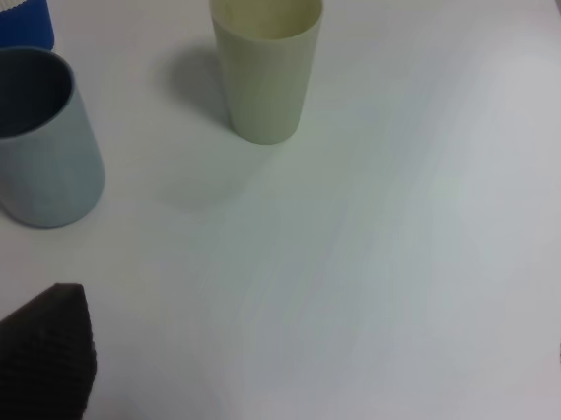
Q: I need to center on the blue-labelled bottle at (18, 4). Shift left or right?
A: Confirmed: left.
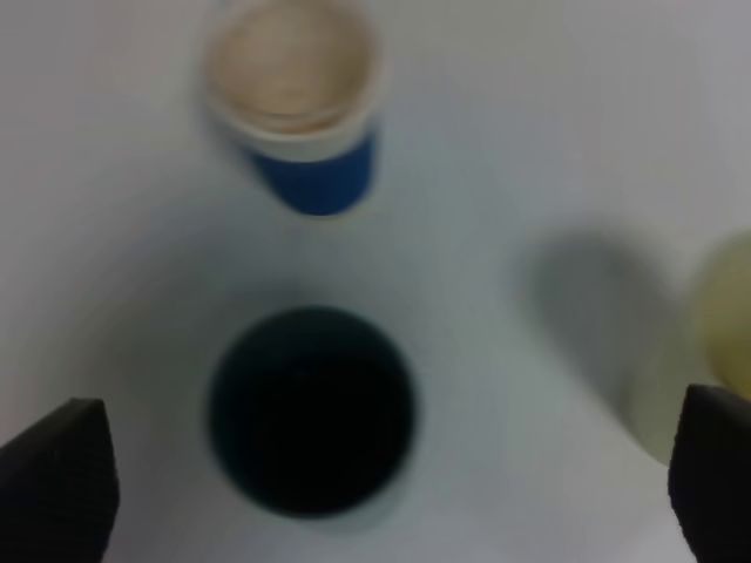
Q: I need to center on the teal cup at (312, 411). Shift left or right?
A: Confirmed: left.
